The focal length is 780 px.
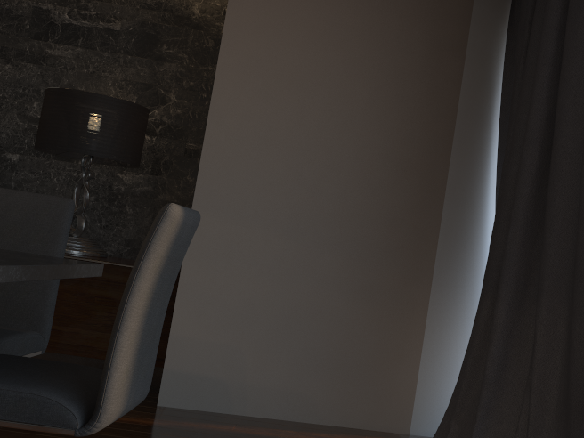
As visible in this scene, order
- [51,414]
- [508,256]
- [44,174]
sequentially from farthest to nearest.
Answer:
[44,174] → [508,256] → [51,414]

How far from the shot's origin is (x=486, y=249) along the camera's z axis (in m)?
4.30

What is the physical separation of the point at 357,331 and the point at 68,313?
1588 mm

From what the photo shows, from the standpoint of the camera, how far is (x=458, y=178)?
4.32 metres

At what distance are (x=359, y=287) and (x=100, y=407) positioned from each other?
8.17 feet

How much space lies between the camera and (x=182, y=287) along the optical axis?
14.0 ft

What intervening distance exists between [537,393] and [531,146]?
1.09 meters

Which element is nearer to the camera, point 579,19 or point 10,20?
point 579,19

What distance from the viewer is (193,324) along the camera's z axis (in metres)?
4.27

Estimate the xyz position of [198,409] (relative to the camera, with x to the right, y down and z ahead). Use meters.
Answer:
(-0.48, 0.99, 4.25)

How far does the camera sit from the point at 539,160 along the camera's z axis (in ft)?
11.0

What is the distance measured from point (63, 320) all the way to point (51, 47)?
1883 millimetres

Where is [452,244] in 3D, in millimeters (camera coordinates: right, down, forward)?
(893, 143, 4304)

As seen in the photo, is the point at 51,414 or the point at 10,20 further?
the point at 10,20

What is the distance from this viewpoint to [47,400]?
194cm

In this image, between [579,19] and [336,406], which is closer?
[579,19]

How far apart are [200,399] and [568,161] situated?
2.30 meters

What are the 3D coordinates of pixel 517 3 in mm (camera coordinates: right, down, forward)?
(1290, -1246, 4348)

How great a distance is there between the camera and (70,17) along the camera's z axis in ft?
17.7

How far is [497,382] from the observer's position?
325cm

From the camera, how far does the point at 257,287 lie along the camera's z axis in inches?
169

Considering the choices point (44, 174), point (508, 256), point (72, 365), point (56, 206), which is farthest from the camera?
point (44, 174)

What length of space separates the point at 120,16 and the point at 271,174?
182 cm
